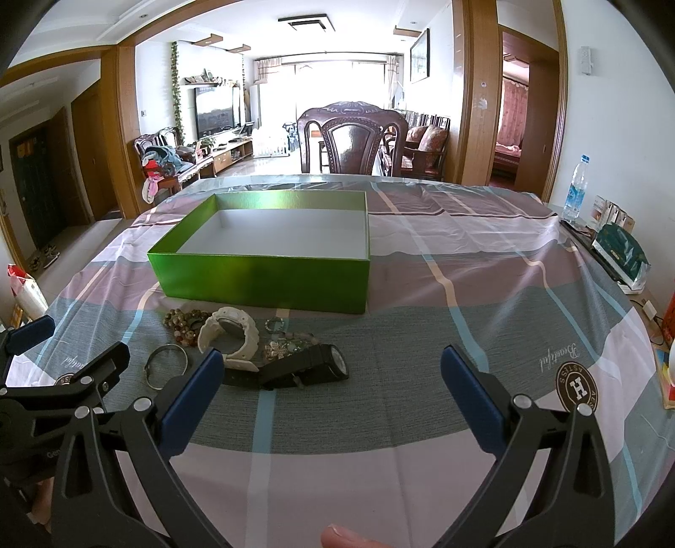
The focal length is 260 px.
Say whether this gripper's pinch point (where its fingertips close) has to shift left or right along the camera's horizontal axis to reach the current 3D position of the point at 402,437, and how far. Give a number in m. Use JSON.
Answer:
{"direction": "right", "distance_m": 0.055}

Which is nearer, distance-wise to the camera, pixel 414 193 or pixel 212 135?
pixel 414 193

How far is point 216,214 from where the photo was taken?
44.0 cm

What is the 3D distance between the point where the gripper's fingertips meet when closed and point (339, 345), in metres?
0.133

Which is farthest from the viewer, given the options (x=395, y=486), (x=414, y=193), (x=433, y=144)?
(x=433, y=144)

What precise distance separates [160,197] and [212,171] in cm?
96.7

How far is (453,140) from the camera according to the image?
199.1 cm

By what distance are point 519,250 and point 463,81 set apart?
2037 millimetres

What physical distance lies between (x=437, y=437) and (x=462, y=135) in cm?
233.3

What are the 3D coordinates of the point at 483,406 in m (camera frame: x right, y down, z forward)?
(0.048, 0.042, 0.065)

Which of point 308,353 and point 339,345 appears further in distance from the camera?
point 339,345

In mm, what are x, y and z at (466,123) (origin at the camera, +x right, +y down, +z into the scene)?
(1124, -1273, 1714)

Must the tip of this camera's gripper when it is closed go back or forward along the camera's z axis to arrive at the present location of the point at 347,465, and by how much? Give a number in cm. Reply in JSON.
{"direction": "forward", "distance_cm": 3.2}

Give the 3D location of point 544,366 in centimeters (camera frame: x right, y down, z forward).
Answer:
(24.5, 10.7, 21.3)

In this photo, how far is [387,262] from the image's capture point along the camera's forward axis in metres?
0.376

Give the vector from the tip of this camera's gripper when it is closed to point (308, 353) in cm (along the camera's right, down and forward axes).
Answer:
(-2.3, 3.2, 8.7)

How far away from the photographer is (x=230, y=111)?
13.617ft

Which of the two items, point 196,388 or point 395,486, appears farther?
point 395,486

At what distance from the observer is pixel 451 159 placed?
2.106 m

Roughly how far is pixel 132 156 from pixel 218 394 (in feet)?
11.257

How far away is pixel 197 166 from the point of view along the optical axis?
2.882m

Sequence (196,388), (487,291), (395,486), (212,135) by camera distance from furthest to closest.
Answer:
(212,135), (487,291), (395,486), (196,388)

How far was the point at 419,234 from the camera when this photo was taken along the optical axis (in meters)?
0.450

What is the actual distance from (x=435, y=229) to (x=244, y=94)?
19.678 ft

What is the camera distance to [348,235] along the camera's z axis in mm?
429

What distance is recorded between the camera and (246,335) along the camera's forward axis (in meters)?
0.229

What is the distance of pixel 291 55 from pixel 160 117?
3598 mm
